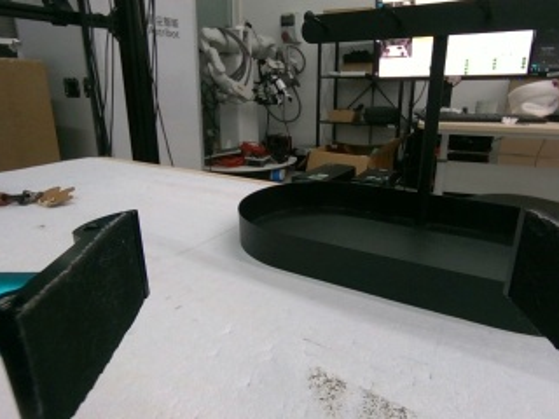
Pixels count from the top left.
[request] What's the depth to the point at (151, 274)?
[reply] 0.28 m.
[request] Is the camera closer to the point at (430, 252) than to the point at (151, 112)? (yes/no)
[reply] Yes.
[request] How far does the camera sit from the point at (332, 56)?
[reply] 3.29 m.
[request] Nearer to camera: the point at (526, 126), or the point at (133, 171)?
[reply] The point at (133, 171).
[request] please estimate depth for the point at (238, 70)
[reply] 3.18 m.
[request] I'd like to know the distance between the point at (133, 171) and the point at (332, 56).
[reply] 3.05 m.
